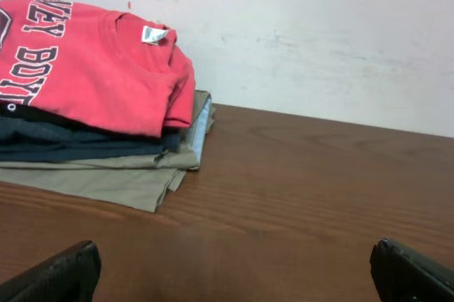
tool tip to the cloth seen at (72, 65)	33.3 centimetres
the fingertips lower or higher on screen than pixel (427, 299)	higher
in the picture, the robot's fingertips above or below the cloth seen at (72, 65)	below
